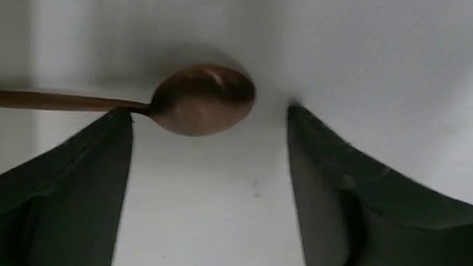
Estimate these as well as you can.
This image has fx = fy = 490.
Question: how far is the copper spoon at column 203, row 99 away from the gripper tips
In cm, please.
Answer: 1.3 centimetres

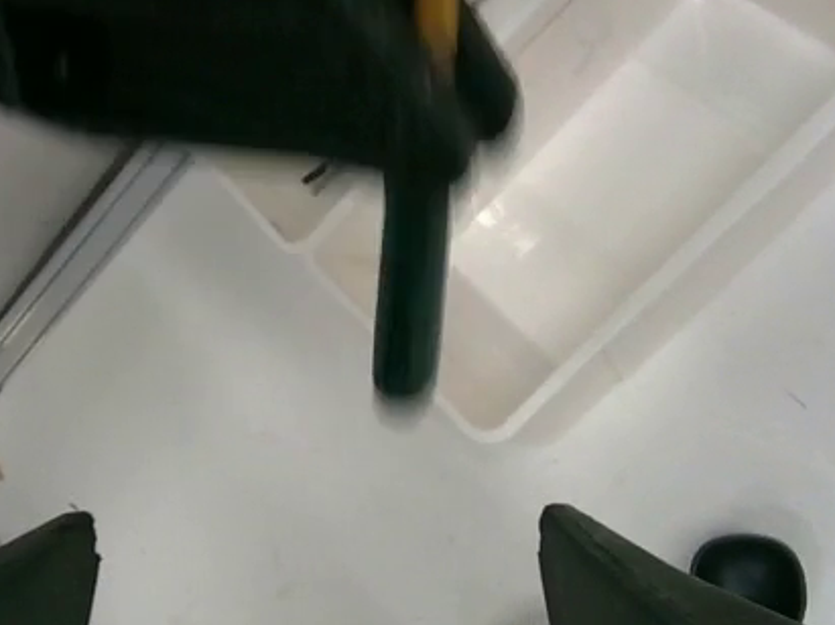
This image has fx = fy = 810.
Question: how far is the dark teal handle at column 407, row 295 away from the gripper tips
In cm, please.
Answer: 4.5 centimetres

